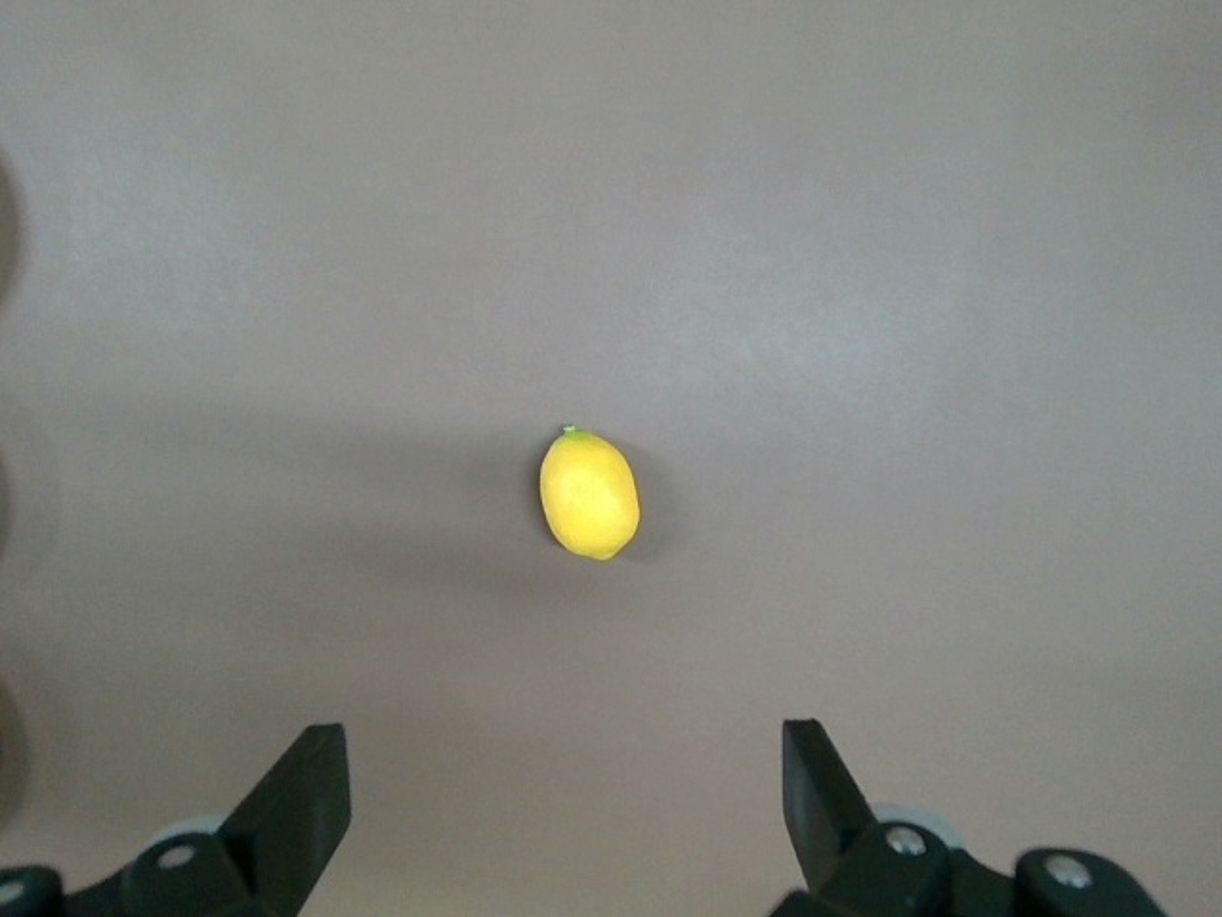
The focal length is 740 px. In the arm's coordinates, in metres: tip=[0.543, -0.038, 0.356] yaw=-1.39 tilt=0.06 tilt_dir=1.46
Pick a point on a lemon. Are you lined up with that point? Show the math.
Lemon: pixel (587, 488)
Where the gripper would land: (621, 507)
Offset right in the image ≈ -0.022 m
Offset up in the image ≈ 0.012 m
Image right, in the arm's axes = (cos(yaw), sin(yaw)) = (cos(-1.39), sin(-1.39)) = (0.180, -0.984)
Image up, in the arm's axes = (-sin(yaw), cos(yaw)) = (0.984, 0.180)
Move = offset right × image right + offset up × image up = -0.022 × (0.180, -0.984) + 0.012 × (0.984, 0.180) = (0.008, 0.024) m
New position = tip + move = (0.543, -0.038) + (0.008, 0.024) = (0.551, -0.014) m
Length of the move = √(0.008² + 0.024²) = 0.025 m
Lined up (within 0.02 m)? 0.025 ≥ 0.02, so no
